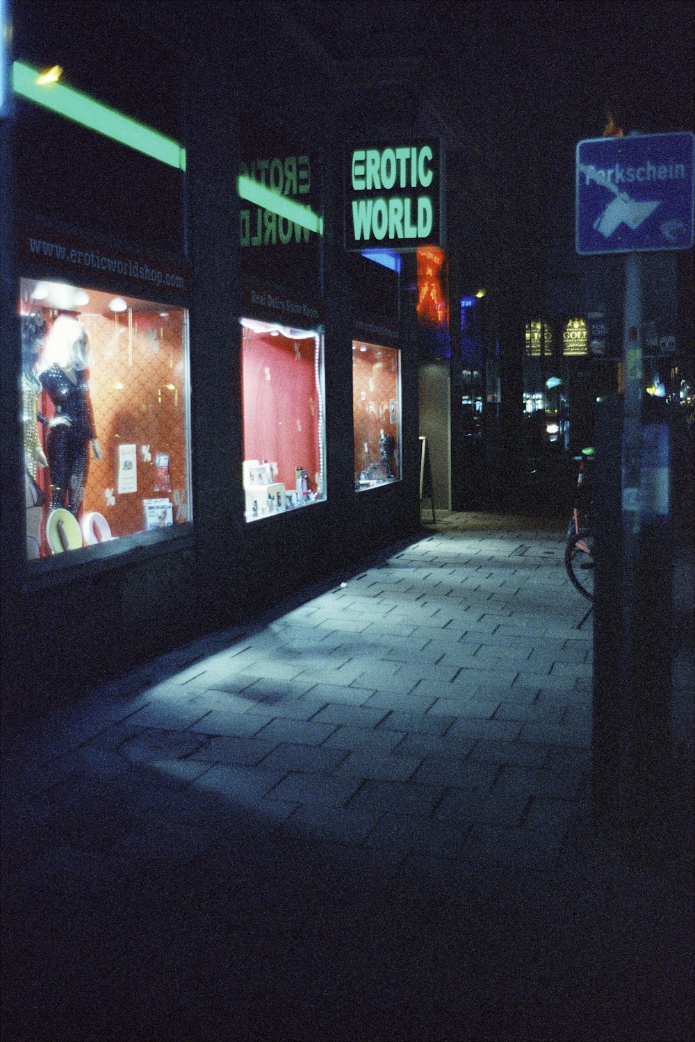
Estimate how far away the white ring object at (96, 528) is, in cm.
709.0
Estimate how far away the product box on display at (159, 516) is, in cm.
784.4
